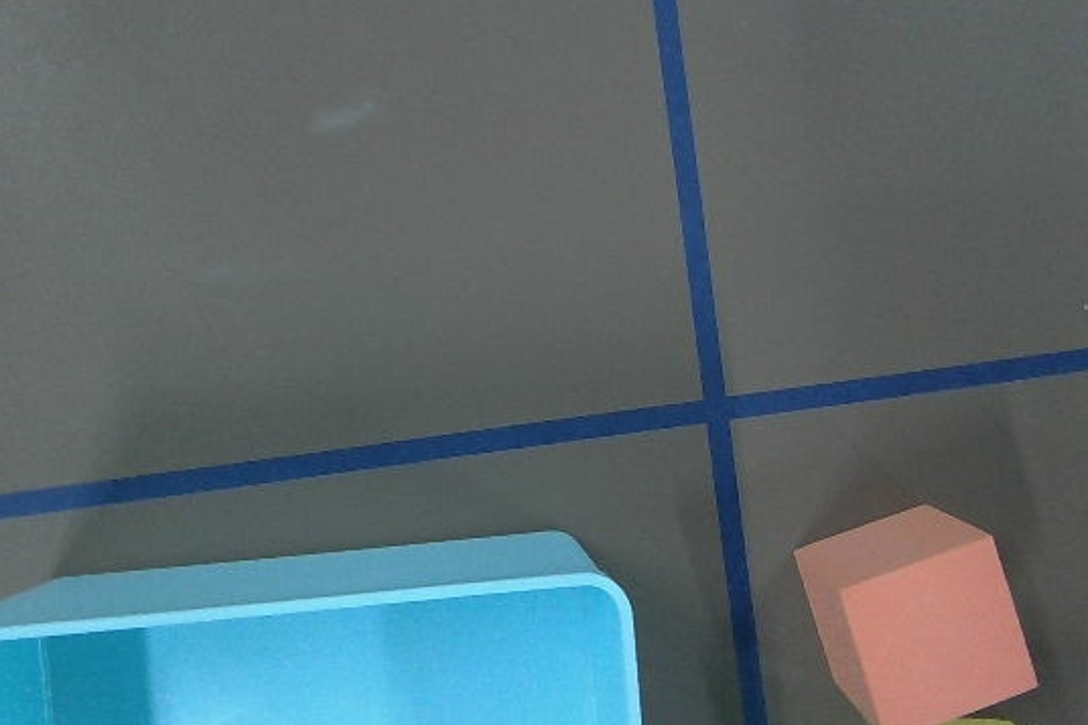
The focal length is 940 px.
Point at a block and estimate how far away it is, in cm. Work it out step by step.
Location: (908, 594)
Endpoints: (883, 519), (950, 719)
Apparent size = sqrt((950 - 883)^2 + (719 - 519)^2) = 211 px
Physical size ≈ 8.2 cm
Distance from the camera = focal length * physical size / apparent size = 940 * 8.2 / 211 = 36.5 cm
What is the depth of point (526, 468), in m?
0.406
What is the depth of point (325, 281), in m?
0.400
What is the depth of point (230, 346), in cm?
39.8
